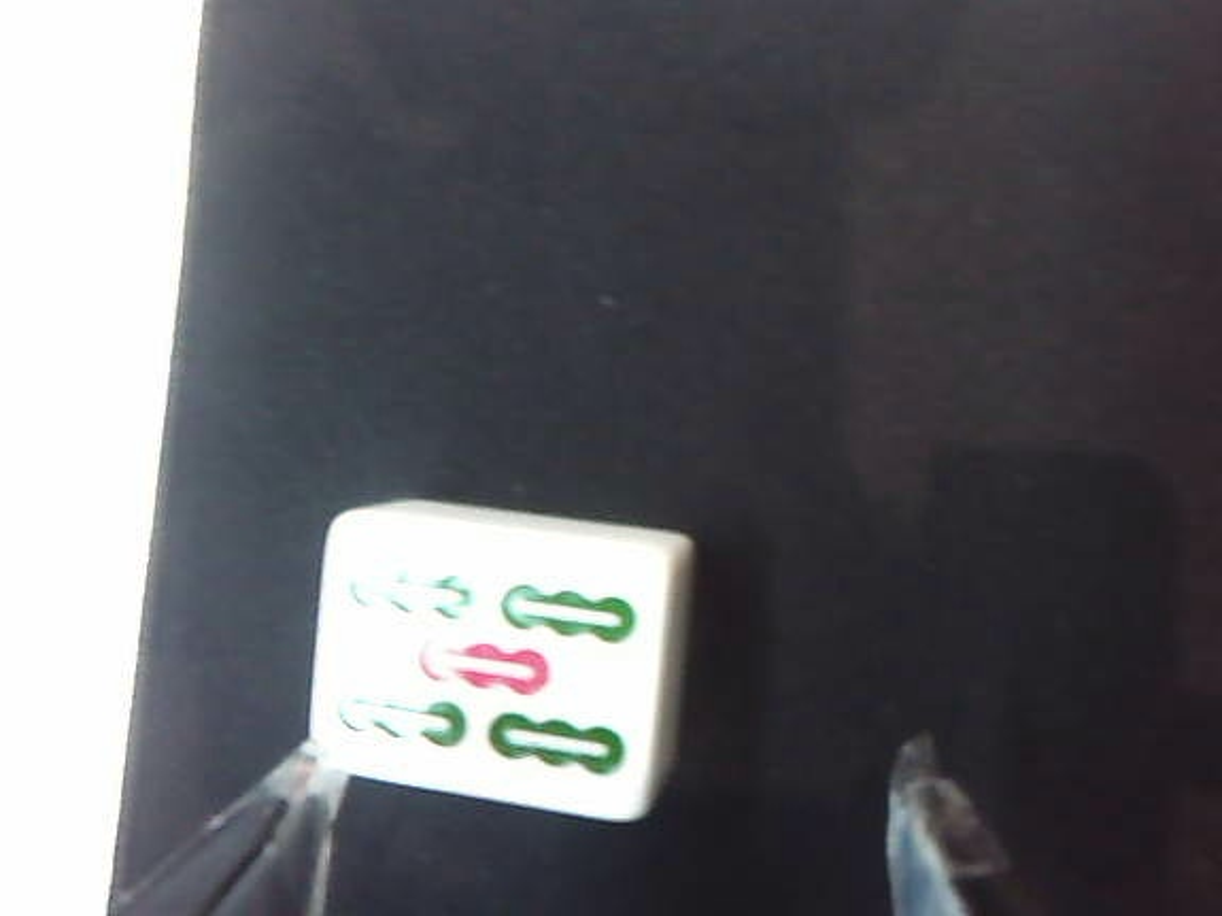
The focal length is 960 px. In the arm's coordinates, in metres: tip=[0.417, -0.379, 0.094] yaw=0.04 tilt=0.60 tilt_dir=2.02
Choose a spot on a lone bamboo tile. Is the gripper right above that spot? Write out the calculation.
Lone bamboo tile: pixel (506, 659)
Going straight down, the gripper lands at: (686, 713)
Gap right in the image: about -0.022 m
Gap up in the image: about 0.006 m
Image right, in the arm's axes = (cos(yaw), sin(yaw)) = (cos(0.04), sin(0.04)) = (0.999, 0.040)
Image up, in the arm's axes = (-sin(yaw), cos(yaw)) = (-0.040, 0.999)
Move = gap right * image right + gap up * image up = -0.022 * (0.999, 0.040) + 0.006 * (-0.040, 0.999) = (-0.022, 0.005) m
Target = tip + move = (0.417, -0.379) + (-0.022, 0.005) = (0.395, -0.374) m
Length of the move = sqrt((-0.022)^2 + 0.005^2) = 0.023 m
Lined up (within 0.02 m)? 0.023 >= 0.02, so no
